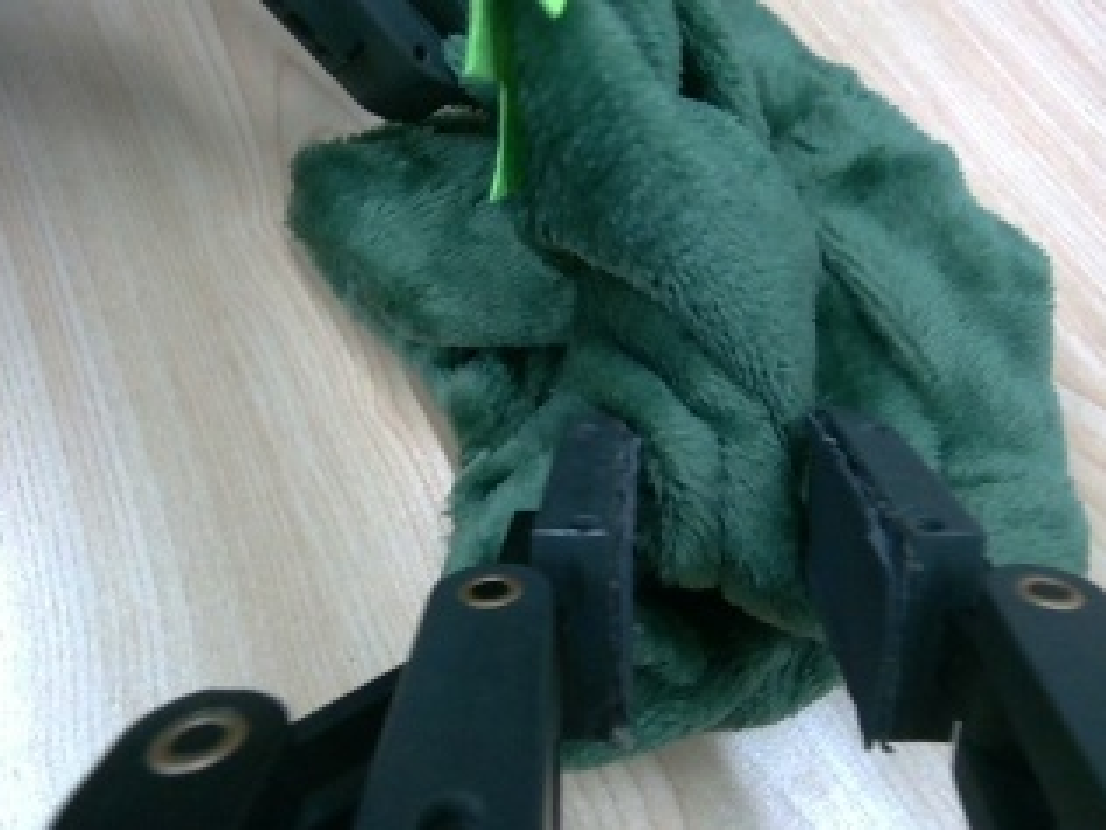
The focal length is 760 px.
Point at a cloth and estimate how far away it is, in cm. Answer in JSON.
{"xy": [736, 267], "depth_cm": 9.1}
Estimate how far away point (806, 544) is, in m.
0.094
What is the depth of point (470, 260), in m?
0.146
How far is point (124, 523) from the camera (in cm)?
15.0
